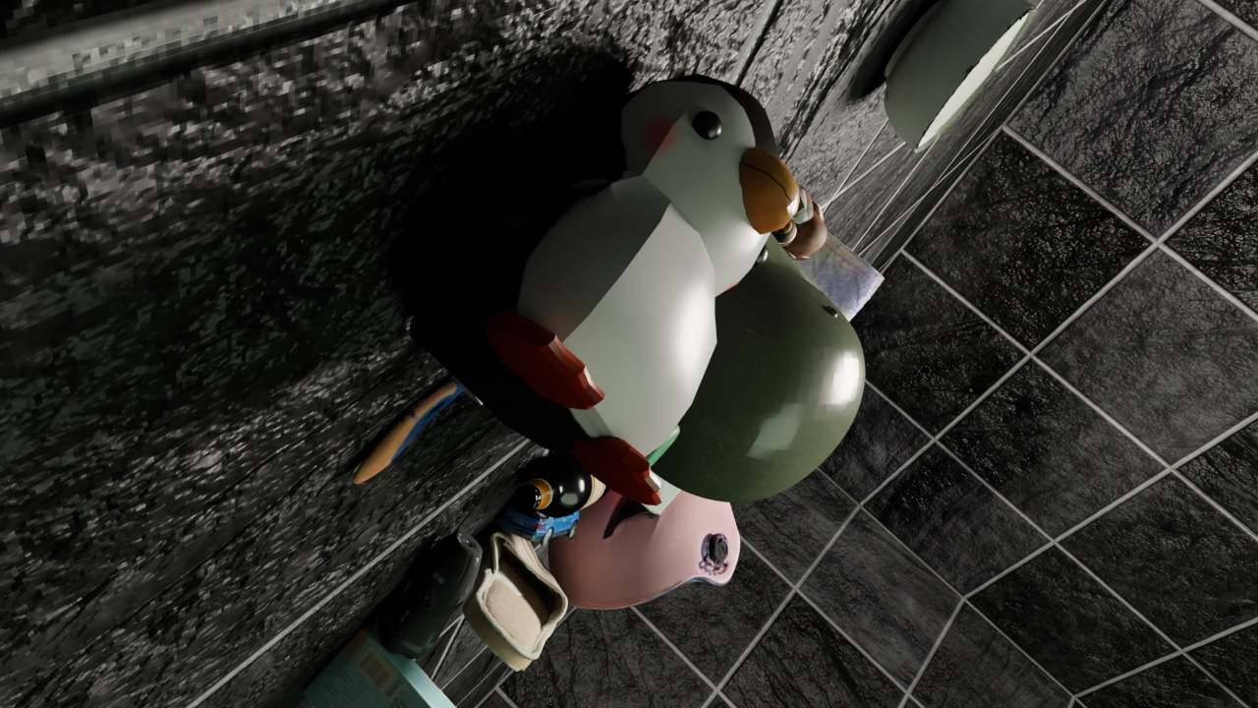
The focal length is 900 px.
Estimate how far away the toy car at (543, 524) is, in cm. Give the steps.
Edges: (499, 523), (574, 528)
True size ≈ 7.9 cm
Size in the image = sqrt((574 - 499)^2 + (528 - 523)^2) = 75 px
Depth = focal length * true size / size in the image = 900 * 7.9 / 75 = 94.8 cm
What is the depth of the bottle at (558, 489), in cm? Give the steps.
Edges: (516, 487), (606, 488)
True size ≈ 8.6 cm
Size in the image = sqrt((606 - 516)^2 + (488 - 487)^2) = 90 px
Depth = focal length * true size / size in the image = 900 * 8.6 / 90 = 86.0 cm
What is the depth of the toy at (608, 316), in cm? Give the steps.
Edges: (709, 77), (532, 442)
True size ≈ 18.7 cm
Size in the image = sqrt((709 - 532)^2 + (442 - 77)^2) = 406 px
Depth = focal length * true size / size in the image = 900 * 18.7 / 406 = 41.5 cm
